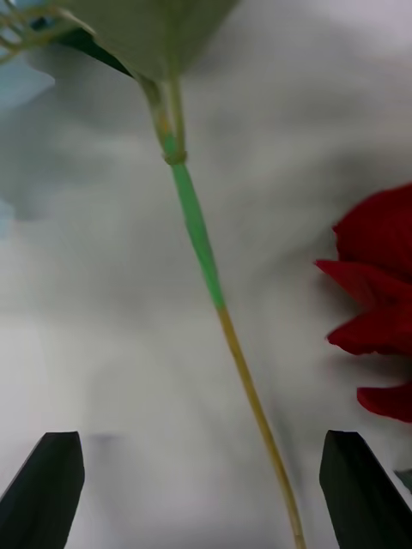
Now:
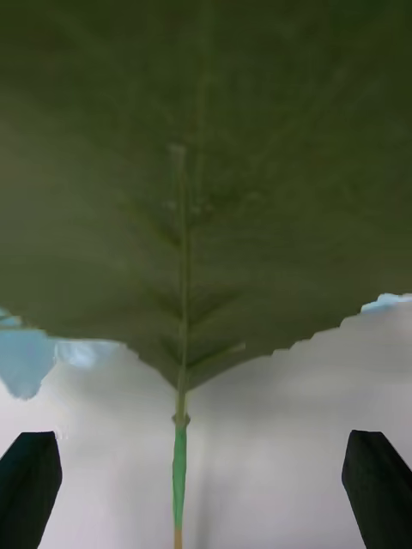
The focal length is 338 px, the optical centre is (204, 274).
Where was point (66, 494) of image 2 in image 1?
out of view
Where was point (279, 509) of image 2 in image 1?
out of view
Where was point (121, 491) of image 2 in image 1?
out of view
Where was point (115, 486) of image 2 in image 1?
out of view
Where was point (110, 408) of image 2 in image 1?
out of view
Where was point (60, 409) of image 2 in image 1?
out of view
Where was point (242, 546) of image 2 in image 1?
out of view
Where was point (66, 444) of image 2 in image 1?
out of view
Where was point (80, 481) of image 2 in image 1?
out of view
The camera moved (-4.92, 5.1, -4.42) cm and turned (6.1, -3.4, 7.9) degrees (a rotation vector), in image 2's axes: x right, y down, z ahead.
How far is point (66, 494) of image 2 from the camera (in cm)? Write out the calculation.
In image 1: out of view, so can't triangulate
Depth ≈ 14.9 cm
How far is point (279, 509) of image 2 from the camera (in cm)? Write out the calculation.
In image 1: out of view, so can't triangulate
Depth ≈ 14.1 cm
